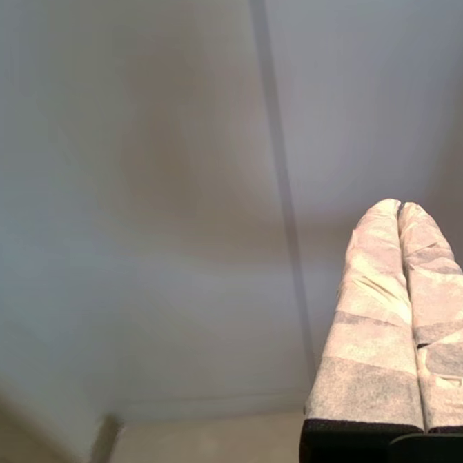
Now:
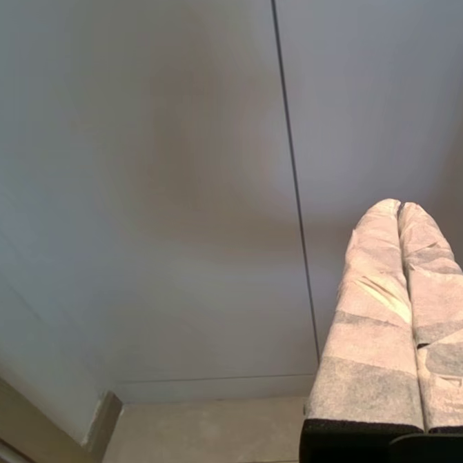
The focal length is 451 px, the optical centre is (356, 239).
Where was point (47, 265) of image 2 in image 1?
[49, 297]
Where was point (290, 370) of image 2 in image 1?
[286, 388]
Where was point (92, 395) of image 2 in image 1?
[92, 417]
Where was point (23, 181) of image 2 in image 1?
[26, 222]
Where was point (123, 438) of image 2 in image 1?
[123, 458]
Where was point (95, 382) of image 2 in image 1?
[95, 404]
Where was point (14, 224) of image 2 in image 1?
[18, 261]
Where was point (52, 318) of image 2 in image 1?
[53, 346]
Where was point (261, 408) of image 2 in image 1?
[258, 425]
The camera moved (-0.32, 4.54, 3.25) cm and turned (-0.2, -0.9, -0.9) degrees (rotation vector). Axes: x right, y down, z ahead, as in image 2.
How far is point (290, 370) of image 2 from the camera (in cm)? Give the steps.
Match in image 1: (286, 388)
Lens distortion: small
Corrected for the turn = (286, 388) rotated by (0.2, 0.9, 0.9) degrees = (291, 385)
Shift in y = 385 - 370 = 15 px
Pixels from centre = 385 - 239 = 146 px
Depth = (focal length × move down - pixels from centre × move ahead) / shift = (451 × 4.54 - 146 × 3.25) / 15 = (2047.54 - 474.5) / 15 = 1573.04 / 15 = 104.9 cm
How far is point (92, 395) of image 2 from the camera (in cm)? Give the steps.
Match in image 1: (92, 417)
Lens distortion: small
Corrected for the turn = (92, 417) rotated by (0.2, 0.9, 0.9) degrees = (99, 410)
Shift in y = 410 - 395 = 15 px
Pixels from centre = 410 - 239 = 171 px
Depth = (focal length × move down - pixels from centre × move ahead) / shift = (451 × 4.54 - 171 × 3.25) / 15 = (2047.54 - 555.75) / 15 = 1491.79 / 15 = 99.5 cm
